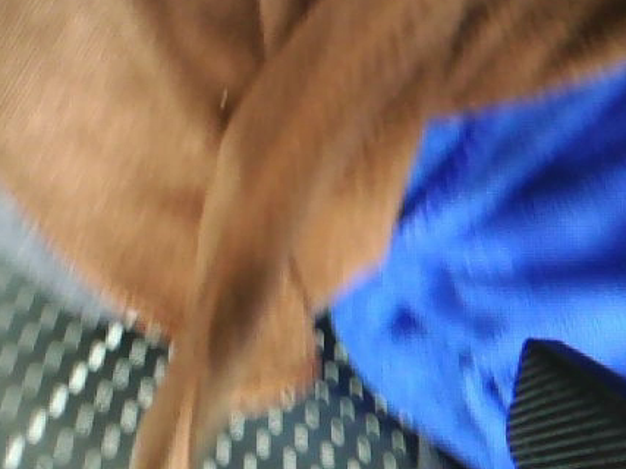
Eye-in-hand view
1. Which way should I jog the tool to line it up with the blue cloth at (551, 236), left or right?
right
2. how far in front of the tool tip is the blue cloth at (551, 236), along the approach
approx. 5.5cm
